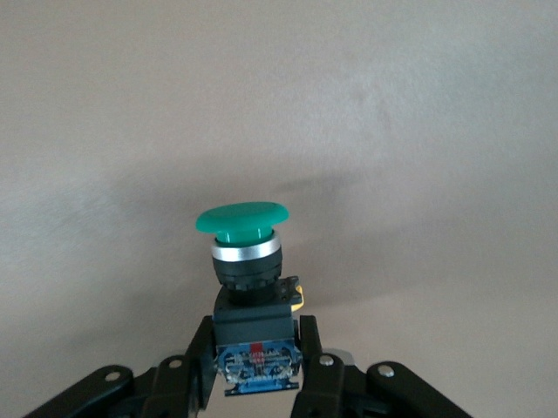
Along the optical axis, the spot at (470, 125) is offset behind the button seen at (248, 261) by 51 millimeters.
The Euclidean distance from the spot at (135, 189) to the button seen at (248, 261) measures 97 millimeters.
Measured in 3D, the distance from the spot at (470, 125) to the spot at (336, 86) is 78 millimeters.
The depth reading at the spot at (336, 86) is 184 millimeters.
